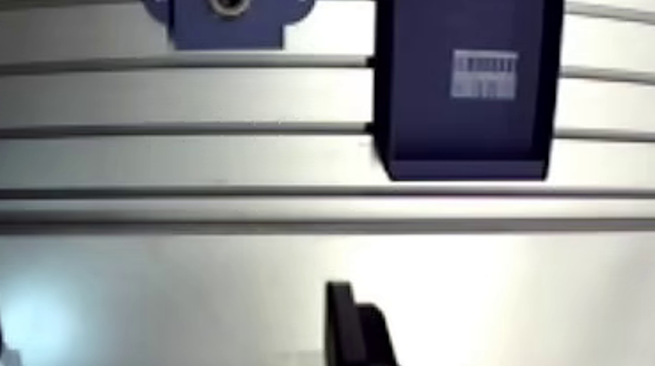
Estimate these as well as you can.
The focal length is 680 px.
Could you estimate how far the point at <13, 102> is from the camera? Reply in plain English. Roughly 473 millimetres.
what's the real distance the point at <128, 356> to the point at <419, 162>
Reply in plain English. Looks like 287 millimetres.
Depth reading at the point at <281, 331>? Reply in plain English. It's about 547 millimetres away.
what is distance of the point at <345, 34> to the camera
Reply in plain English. 480 millimetres or so.
